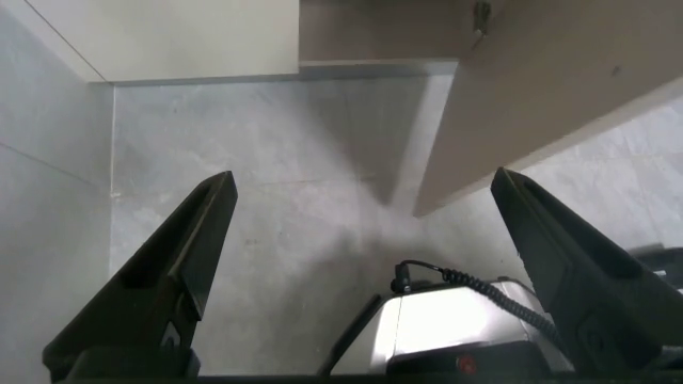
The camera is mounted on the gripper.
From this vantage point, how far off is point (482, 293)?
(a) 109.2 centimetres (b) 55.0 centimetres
b
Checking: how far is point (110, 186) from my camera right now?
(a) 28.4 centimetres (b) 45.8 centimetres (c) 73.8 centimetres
c
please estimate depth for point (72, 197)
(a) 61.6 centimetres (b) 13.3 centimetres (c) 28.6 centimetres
a
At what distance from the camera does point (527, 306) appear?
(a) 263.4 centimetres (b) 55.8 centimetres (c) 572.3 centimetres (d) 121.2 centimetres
b
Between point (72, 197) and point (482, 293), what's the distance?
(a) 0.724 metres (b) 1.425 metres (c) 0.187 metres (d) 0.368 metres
a
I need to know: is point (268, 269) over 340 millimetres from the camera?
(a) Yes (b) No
a
